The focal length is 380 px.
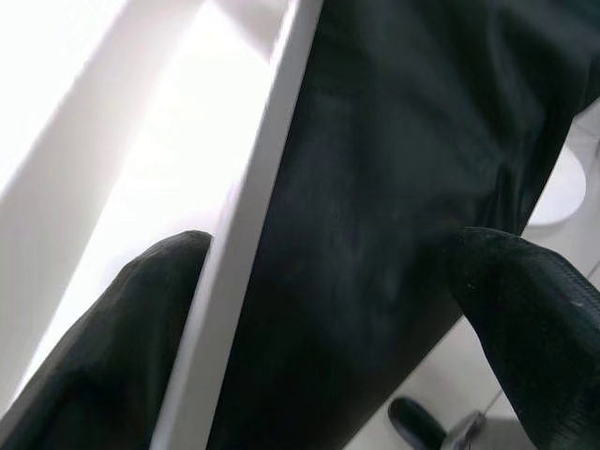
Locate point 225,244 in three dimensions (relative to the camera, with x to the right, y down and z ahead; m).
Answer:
(-0.017, 0.005, 0.084)

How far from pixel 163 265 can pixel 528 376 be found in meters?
0.072

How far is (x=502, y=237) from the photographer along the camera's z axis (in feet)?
0.275

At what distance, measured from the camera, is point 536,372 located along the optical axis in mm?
68

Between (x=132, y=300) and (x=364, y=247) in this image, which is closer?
(x=132, y=300)

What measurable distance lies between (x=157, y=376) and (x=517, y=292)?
70 millimetres

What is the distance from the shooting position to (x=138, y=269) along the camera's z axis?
6.6cm

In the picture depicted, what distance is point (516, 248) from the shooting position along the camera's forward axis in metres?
0.079

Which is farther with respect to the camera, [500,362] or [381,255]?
[381,255]

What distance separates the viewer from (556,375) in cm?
6.6

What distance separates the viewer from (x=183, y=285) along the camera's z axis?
75 mm

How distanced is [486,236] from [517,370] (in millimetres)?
29

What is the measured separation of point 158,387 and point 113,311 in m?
0.015

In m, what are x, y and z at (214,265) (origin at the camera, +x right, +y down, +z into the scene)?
(-0.019, 0.009, 0.082)

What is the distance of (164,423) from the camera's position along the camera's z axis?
0.213ft

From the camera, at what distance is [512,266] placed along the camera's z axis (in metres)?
0.076

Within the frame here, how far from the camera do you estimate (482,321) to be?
2.83 inches

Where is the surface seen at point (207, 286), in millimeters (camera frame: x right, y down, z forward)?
(-20, 13, 80)
